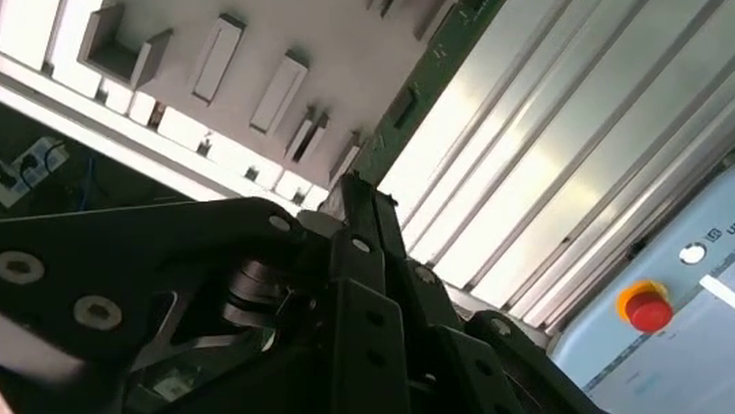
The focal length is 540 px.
**Is the red button's width under 50 millimetres?**
yes

**What distance separates the red button from the camera? Write numbers in words.**
three hundred eighty-five millimetres

